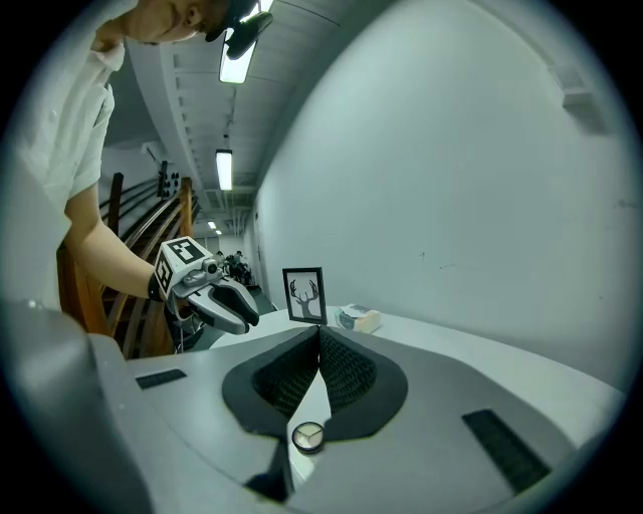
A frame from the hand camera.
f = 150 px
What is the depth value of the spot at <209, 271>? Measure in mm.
around 225 millimetres
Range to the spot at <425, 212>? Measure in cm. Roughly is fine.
around 39 centimetres
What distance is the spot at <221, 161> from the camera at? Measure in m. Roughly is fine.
around 1.55 metres
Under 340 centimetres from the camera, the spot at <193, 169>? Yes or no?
yes
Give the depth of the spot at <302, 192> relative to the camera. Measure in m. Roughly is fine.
around 1.07 metres
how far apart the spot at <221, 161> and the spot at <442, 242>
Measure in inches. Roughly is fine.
around 91 inches
